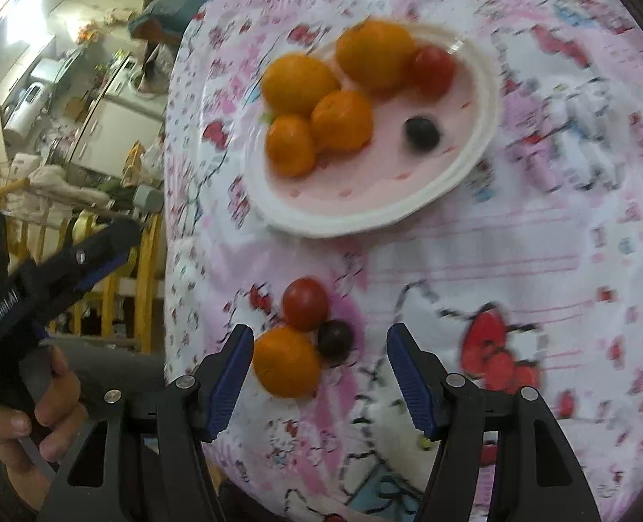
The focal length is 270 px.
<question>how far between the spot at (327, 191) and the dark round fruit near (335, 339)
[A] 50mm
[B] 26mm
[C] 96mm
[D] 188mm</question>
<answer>[C] 96mm</answer>
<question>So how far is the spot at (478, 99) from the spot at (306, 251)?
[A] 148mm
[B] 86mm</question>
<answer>[A] 148mm</answer>
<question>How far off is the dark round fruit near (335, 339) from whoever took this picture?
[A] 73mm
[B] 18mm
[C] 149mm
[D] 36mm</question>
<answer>[C] 149mm</answer>
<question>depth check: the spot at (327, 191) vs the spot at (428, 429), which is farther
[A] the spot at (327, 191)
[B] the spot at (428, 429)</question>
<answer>[A] the spot at (327, 191)</answer>
